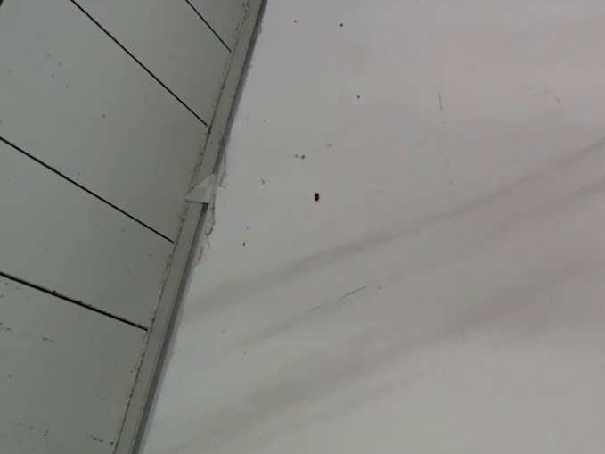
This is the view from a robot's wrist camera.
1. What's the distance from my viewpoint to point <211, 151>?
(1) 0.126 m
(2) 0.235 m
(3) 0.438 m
(3)
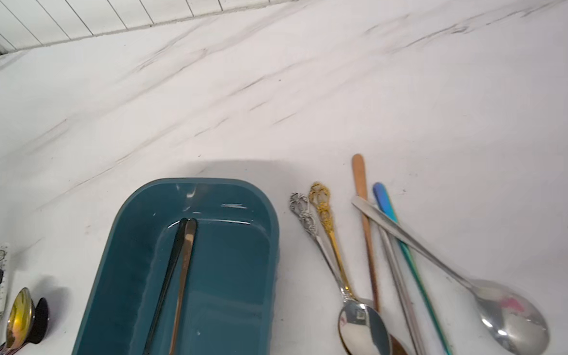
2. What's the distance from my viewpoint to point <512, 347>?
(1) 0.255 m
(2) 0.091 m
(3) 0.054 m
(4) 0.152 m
(1)
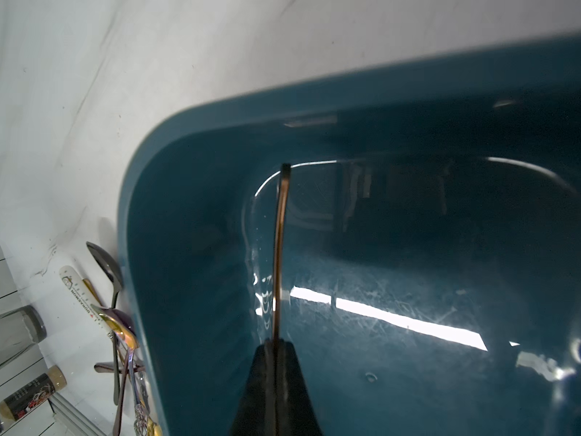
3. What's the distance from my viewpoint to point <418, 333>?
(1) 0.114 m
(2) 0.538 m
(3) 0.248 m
(1)
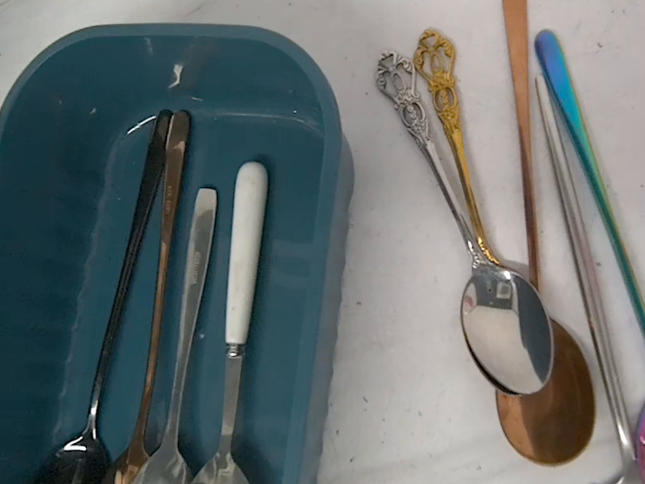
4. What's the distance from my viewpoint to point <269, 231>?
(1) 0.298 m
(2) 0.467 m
(1)
